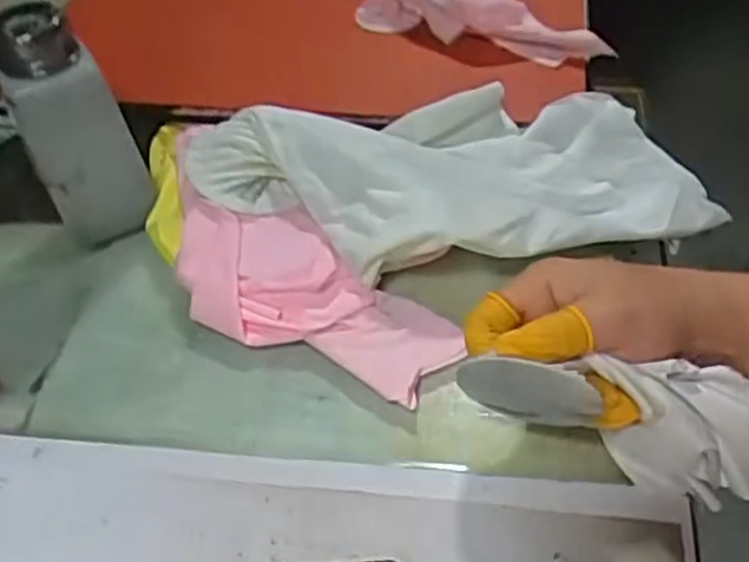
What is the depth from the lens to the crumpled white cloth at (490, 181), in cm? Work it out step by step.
Opposite edges: (200, 195), (663, 149)
Actual size across the line of sight ≈ 26.8 cm
Size in pixels = √((663 − 200)² + (195 − 149)²) = 465 px
Focal length ≈ 770 px
Distance = focal length × actual size ÷ size in pixels = 770 × 26.8 ÷ 465 = 44.4 cm
